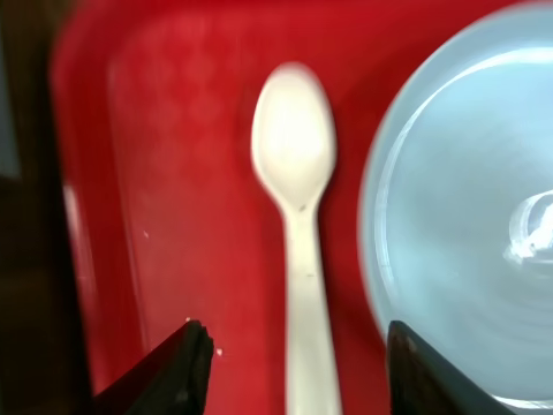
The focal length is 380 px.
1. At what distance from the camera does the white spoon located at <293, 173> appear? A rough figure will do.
Around 162 mm
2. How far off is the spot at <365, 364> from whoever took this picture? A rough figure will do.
Around 167 mm
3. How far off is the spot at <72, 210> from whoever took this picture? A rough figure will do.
Around 155 mm
